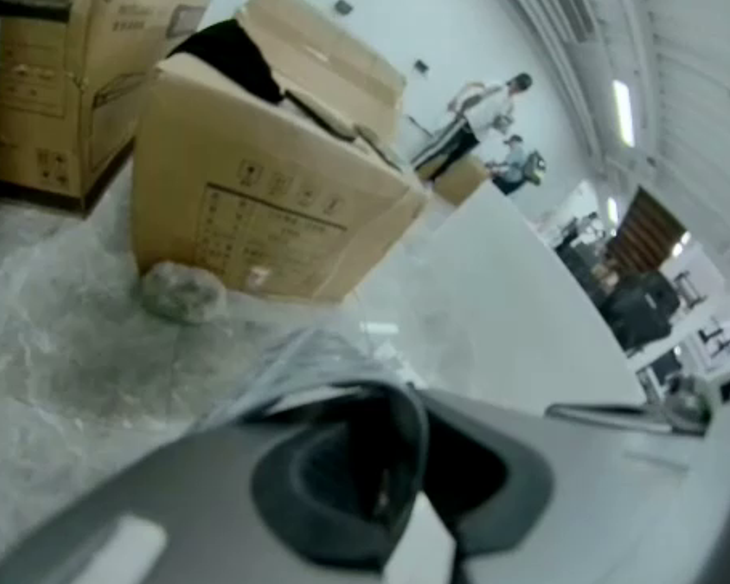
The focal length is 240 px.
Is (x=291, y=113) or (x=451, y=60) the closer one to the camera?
(x=291, y=113)

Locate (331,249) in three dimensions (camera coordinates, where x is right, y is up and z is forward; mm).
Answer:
(-78, 96, 546)

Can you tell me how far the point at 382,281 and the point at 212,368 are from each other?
698mm

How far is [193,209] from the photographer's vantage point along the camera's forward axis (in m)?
0.375

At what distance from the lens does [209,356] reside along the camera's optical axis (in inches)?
19.16

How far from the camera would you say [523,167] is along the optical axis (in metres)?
2.481

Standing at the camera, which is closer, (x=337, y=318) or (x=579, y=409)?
(x=579, y=409)

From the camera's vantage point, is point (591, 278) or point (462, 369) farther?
point (591, 278)

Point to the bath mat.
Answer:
(297, 361)

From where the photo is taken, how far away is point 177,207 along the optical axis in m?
0.362

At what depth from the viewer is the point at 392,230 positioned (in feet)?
1.777

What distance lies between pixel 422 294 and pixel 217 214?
927mm

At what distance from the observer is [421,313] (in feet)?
3.393

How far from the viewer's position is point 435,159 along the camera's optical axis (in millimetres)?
2341

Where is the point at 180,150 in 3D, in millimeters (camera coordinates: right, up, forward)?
(-283, 204, 285)

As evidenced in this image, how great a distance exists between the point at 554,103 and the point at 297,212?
4.556m

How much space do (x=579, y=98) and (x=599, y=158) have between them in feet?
5.310

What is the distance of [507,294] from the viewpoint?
1.087 meters
